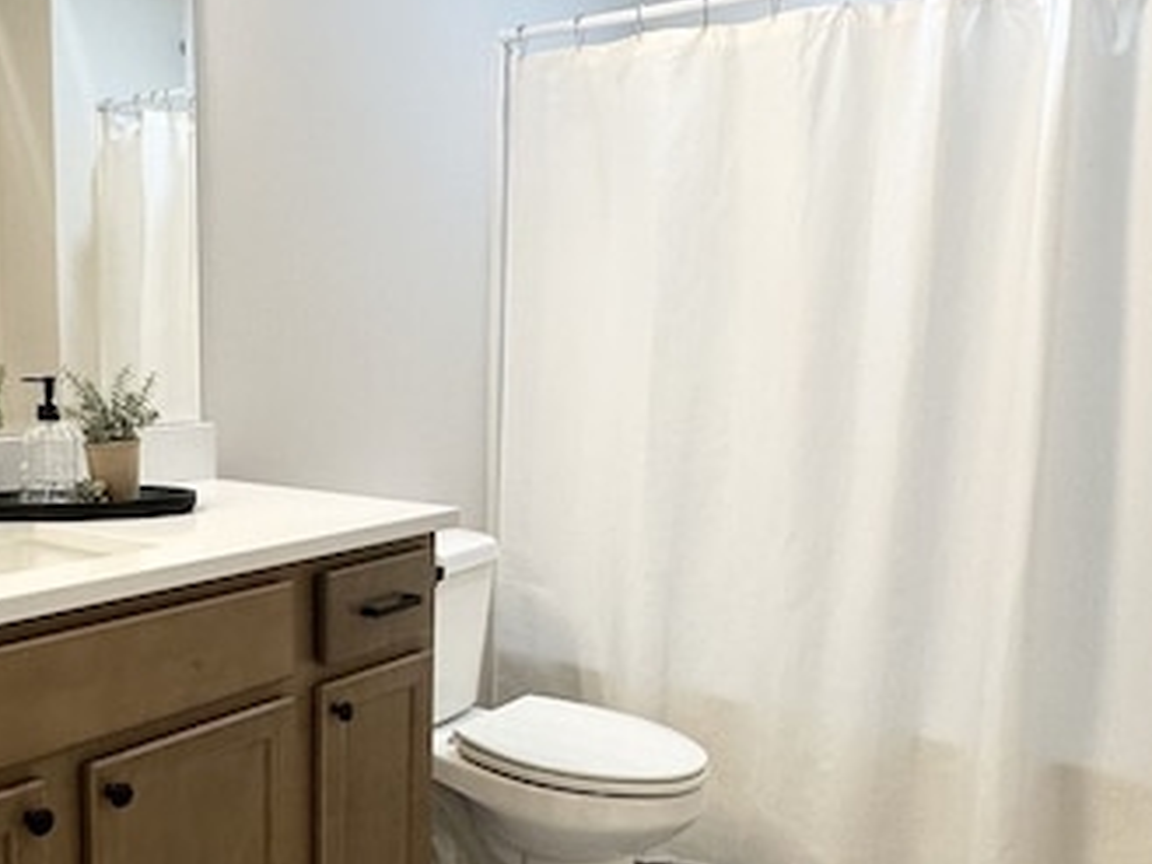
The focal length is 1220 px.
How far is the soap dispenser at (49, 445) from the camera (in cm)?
193.0
